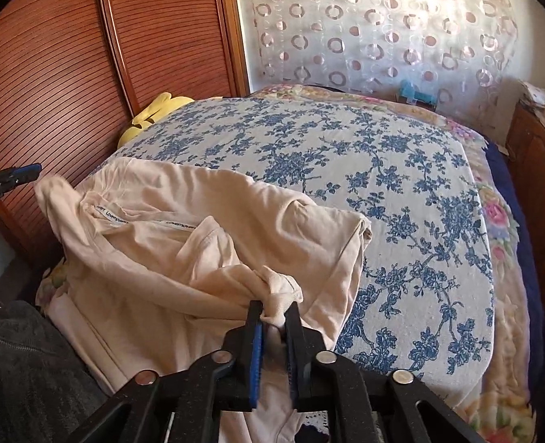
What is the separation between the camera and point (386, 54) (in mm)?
1493

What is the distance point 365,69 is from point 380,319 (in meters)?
2.101

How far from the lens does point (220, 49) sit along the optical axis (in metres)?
1.156

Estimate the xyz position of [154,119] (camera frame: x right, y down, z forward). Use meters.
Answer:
(-0.457, -0.409, 0.851)

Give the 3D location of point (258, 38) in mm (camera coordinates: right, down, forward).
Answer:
(-133, -1687, 1844)

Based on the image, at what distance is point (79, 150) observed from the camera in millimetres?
711

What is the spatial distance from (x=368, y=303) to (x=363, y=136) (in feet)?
0.927

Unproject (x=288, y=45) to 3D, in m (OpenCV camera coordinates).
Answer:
(0.136, -1.548, 1.791)

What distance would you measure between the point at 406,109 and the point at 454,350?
139.1 cm

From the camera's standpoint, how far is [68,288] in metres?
0.206

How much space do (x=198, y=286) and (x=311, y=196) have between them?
168 mm

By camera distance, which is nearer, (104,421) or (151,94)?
(104,421)

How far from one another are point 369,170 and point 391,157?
55 millimetres

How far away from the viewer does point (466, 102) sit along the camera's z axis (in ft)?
4.397

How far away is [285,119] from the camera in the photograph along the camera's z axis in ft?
1.426

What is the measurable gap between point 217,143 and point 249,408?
0.397 m

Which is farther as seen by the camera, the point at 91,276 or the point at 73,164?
the point at 73,164

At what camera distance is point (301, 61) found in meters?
1.863

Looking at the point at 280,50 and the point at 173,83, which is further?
the point at 280,50

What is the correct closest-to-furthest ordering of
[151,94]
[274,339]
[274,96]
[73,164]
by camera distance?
[274,339] < [73,164] < [151,94] < [274,96]

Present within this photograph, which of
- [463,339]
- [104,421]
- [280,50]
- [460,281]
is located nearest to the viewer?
[104,421]

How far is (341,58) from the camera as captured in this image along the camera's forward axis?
1.691 metres

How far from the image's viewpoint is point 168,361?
151 mm
